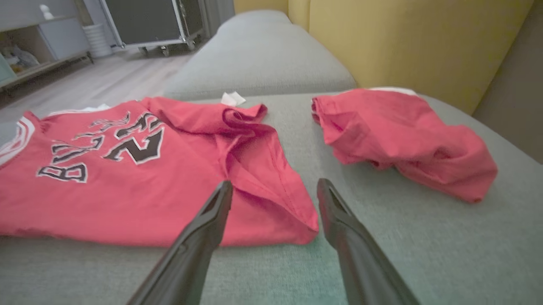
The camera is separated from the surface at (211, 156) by 226 mm.
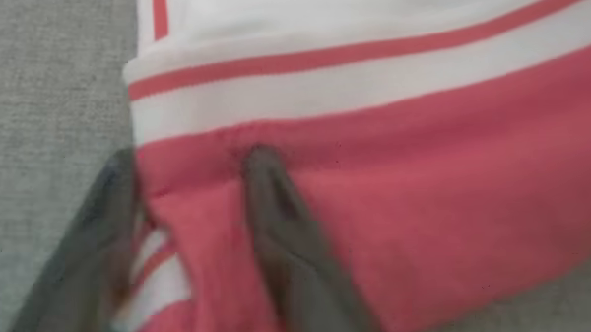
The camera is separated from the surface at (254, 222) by 73 mm.
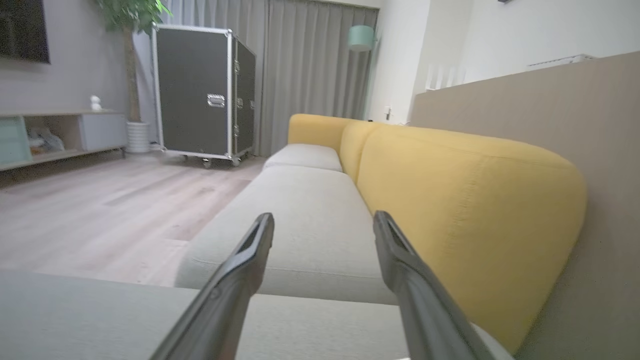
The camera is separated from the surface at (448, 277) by 539 mm.
